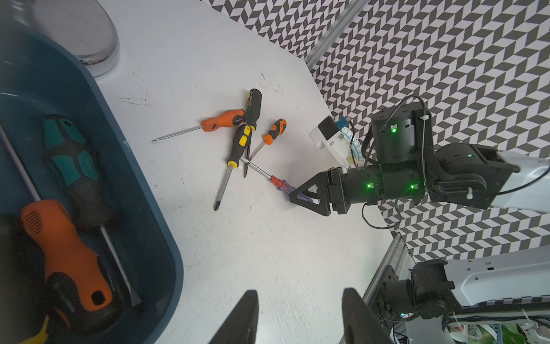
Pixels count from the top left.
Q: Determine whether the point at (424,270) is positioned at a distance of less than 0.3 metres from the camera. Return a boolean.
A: false
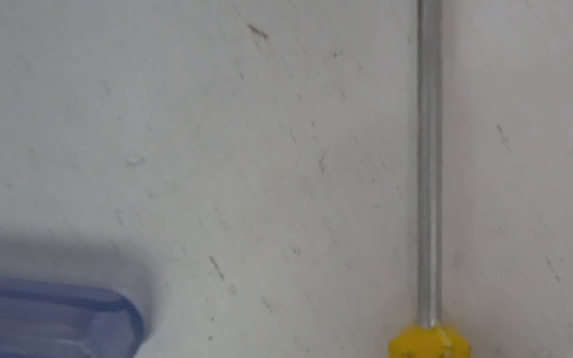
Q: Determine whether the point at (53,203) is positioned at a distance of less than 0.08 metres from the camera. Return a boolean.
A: false
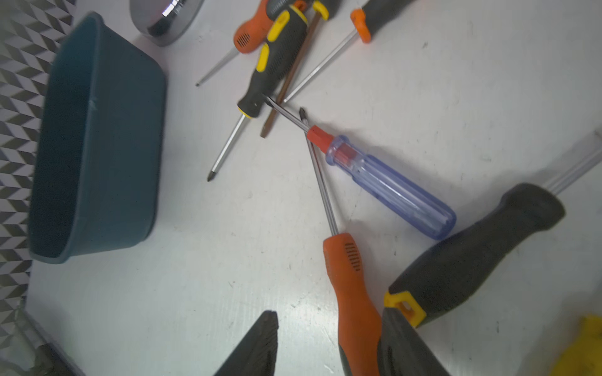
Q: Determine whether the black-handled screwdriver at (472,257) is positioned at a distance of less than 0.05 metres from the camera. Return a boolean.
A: false
